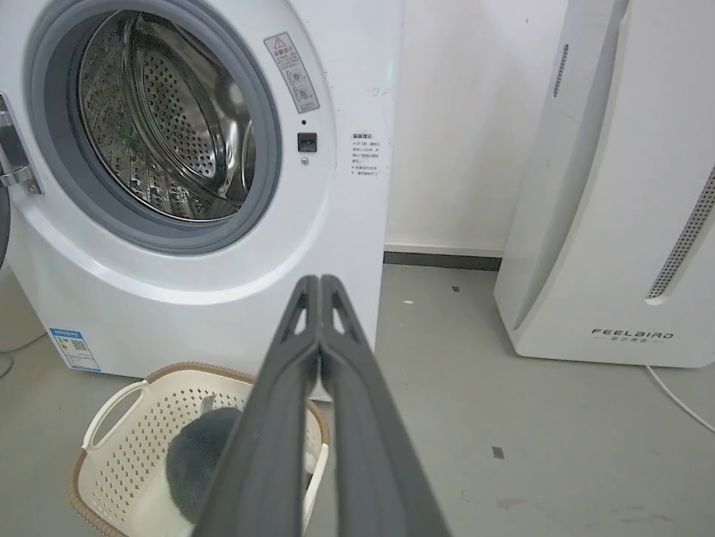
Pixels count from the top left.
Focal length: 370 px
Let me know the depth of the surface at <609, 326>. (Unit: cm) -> 72.8
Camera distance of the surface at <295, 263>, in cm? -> 49.7
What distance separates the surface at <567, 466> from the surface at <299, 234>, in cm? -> 56.8
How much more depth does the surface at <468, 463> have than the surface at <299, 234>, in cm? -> 12.9
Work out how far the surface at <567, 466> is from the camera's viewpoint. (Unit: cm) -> 62.2
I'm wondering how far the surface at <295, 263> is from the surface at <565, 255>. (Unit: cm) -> 45.7
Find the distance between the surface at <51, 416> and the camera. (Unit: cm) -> 61.7
